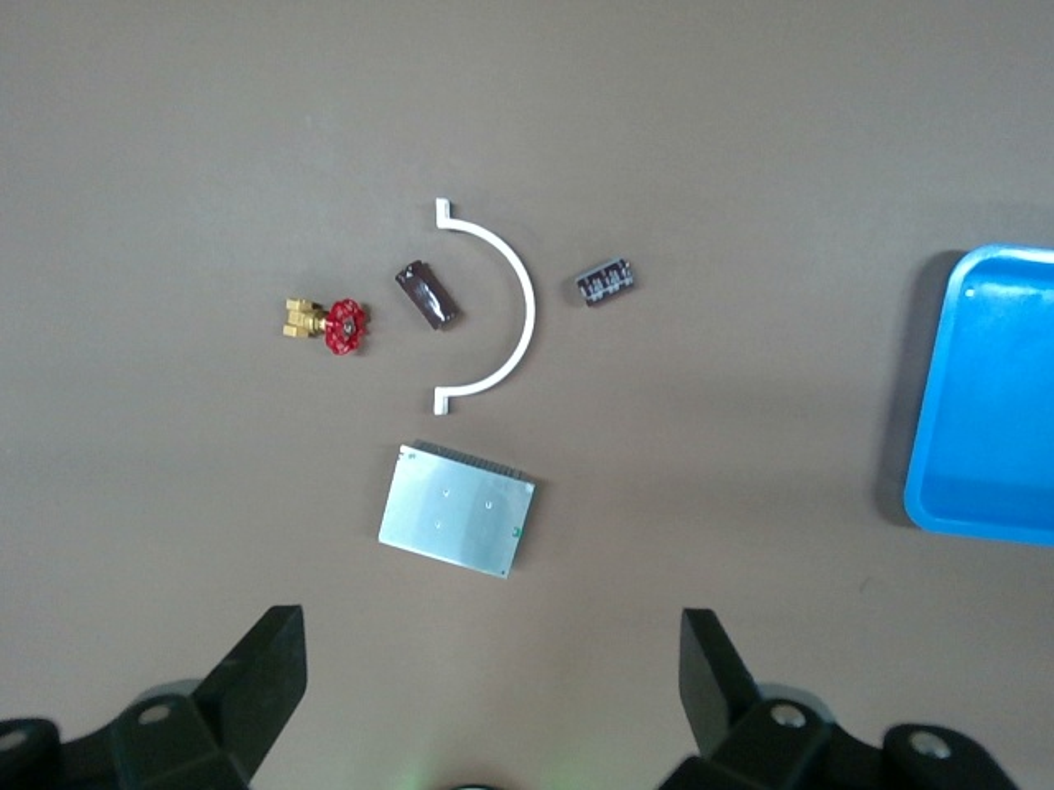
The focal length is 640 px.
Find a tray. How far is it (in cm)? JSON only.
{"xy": [982, 456], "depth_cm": 60.4}
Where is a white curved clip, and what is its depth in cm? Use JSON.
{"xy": [445, 223], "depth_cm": 57.5}
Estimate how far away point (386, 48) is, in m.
0.57
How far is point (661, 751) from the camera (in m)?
0.67
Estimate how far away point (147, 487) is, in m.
0.65
